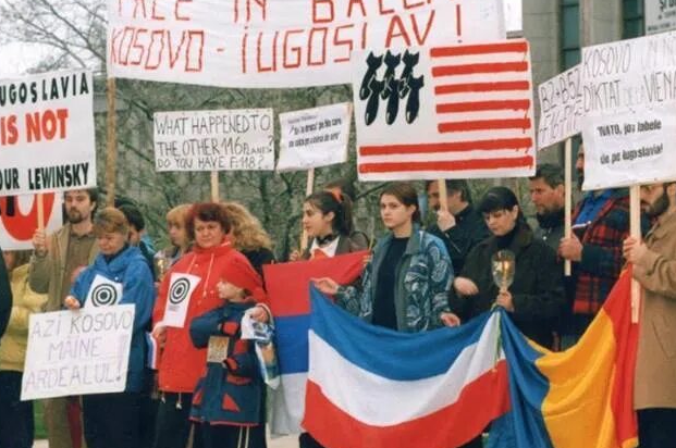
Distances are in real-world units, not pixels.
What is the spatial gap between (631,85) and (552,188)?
3.41 ft

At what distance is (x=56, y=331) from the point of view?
1382cm

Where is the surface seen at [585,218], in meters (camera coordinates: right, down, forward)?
(1.52, -0.04, 11.82)

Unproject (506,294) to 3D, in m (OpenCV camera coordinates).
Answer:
(0.99, 0.41, 11.23)

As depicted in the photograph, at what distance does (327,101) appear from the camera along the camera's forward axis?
4559 centimetres

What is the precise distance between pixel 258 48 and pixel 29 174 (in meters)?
1.96

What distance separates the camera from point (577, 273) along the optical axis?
1149 centimetres

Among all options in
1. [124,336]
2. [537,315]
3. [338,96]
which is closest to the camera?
[537,315]

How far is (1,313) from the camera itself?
1394 centimetres

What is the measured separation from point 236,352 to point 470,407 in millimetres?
1793

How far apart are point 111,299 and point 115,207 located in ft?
3.49

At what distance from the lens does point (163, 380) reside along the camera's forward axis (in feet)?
42.6

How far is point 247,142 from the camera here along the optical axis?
14.7m

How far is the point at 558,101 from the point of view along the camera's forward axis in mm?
12253

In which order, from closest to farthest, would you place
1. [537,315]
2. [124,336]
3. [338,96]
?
[537,315], [124,336], [338,96]

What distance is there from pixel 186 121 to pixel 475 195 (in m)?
30.0

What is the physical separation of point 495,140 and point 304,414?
7.12 ft

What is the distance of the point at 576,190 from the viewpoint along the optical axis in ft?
68.1

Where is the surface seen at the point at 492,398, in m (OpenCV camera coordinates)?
(0.92, 1.04, 11.46)

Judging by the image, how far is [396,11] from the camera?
44.2ft

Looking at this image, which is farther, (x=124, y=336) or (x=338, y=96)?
(x=338, y=96)

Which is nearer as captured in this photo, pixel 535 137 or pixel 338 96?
pixel 535 137
